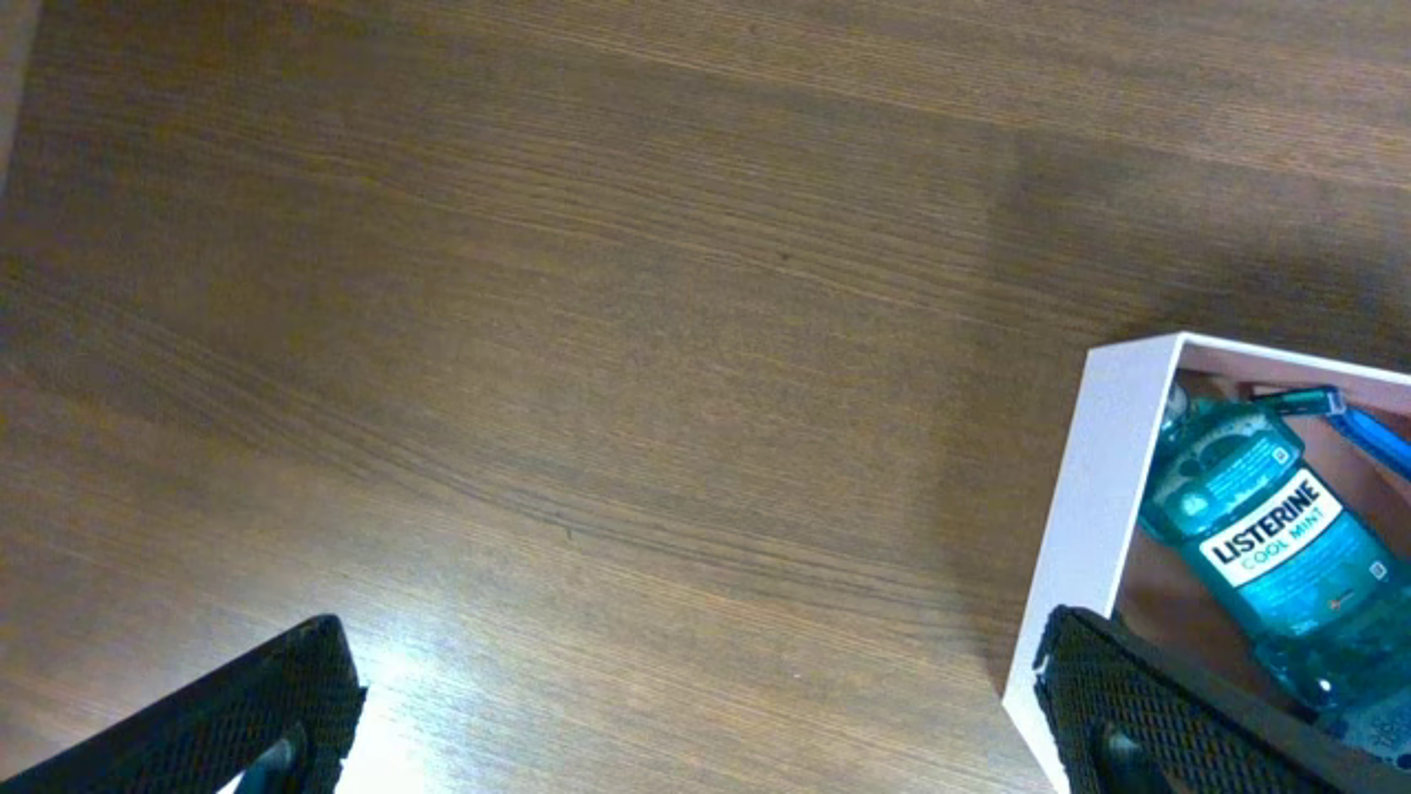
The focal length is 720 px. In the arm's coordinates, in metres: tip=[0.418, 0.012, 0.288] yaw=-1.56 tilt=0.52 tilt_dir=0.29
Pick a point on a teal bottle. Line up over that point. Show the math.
Teal bottle: at (1301, 572)
Where the gripper would land: (789, 483)
Gap right in the picture: about 0.230 m
Gap up in the picture: about -0.031 m
Picture right, in the arm's axes = (cos(yaw), sin(yaw)) = (cos(-1.56), sin(-1.56)) = (0.011, -1.000)
Picture up, in the arm's axes = (-sin(yaw), cos(yaw)) = (1.000, 0.011)
Move = gap right * picture right + gap up * picture up = 0.230 * (0.011, -1.000) + (-0.031) * (1.000, 0.011) = (-0.028, -0.230) m
Target = tip + move = (0.418, 0.012) + (-0.028, -0.230) = (0.390, -0.218) m
Distance to move = sqrt((-0.028)^2 + (-0.230)^2) = 0.232 m
Lined up to begin with (within 0.02 m)? 0.232 >= 0.02, so no
